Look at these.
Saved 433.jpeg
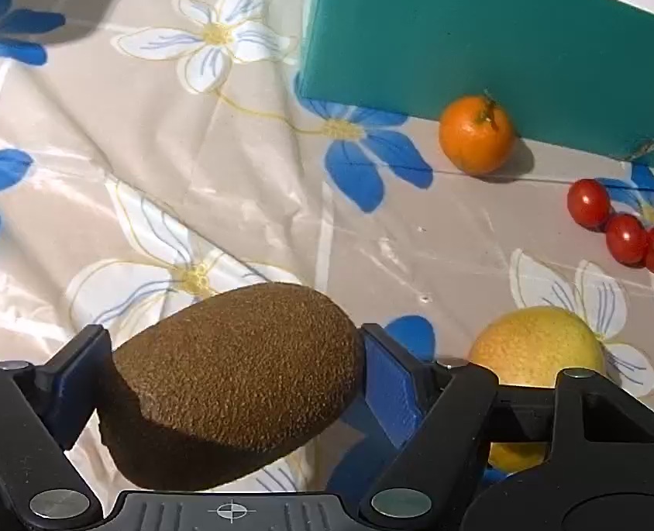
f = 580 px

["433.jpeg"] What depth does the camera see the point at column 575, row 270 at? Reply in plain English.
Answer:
Approximately 29.1 centimetres.
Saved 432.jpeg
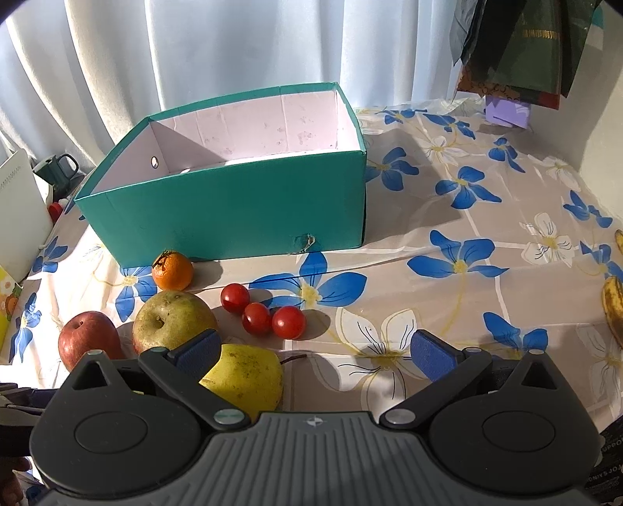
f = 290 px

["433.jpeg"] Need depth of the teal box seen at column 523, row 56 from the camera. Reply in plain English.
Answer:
28.1 centimetres or so.
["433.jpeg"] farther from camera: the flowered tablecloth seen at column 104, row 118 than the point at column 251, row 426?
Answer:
Yes.
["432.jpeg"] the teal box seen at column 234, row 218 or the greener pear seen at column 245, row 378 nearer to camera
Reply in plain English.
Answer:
Looks like the greener pear.
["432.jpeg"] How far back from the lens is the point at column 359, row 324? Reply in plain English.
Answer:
Close to 23.3 centimetres.
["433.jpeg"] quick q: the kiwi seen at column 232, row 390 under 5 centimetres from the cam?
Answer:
No.
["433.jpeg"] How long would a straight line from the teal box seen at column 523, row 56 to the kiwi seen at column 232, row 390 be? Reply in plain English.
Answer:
That's roughly 24.4 centimetres.
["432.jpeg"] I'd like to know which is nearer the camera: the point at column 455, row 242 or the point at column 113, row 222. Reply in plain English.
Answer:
The point at column 113, row 222, it seems.
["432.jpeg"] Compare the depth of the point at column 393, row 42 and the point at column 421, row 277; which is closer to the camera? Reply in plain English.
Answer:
The point at column 421, row 277 is closer.
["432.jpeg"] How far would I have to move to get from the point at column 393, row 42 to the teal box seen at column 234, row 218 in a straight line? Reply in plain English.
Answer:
I'd say 45.3 centimetres.
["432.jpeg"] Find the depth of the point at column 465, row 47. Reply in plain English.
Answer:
The camera is 26.4 centimetres from the point at column 465, row 47.
